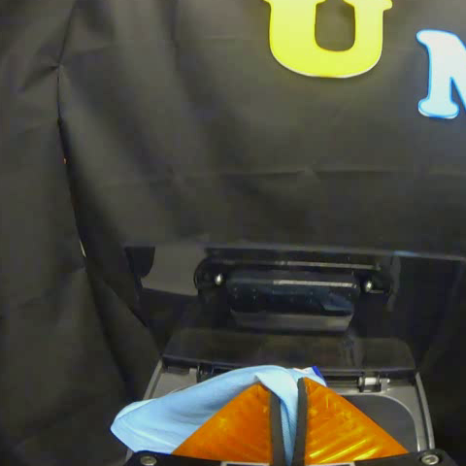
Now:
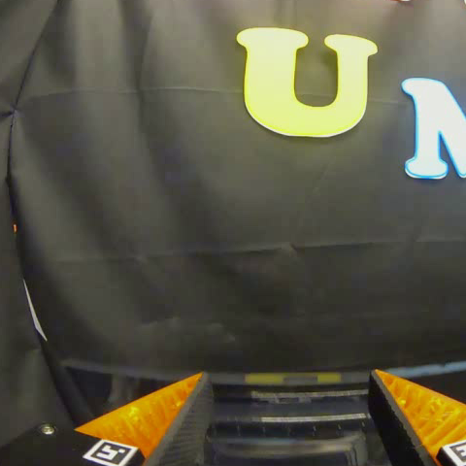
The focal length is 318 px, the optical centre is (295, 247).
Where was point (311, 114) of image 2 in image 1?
[330, 57]
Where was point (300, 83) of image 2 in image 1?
[320, 32]
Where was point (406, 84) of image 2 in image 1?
[420, 35]
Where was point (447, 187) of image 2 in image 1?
[458, 127]
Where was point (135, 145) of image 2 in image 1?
[173, 85]
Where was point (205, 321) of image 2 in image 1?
[234, 238]
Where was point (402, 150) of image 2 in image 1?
[416, 92]
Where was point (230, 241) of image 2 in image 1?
[258, 166]
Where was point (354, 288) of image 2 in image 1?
[368, 213]
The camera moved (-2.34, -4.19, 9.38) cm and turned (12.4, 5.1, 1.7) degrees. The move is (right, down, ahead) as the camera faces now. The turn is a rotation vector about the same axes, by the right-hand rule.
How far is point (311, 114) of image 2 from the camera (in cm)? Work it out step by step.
Match in image 1: (330, 57)
Lens distortion: too large to triangulate
Depth ≈ 62.7 cm
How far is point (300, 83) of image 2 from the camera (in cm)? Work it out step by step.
Match in image 1: (320, 32)
Lens distortion: too large to triangulate
Depth ≈ 60.5 cm
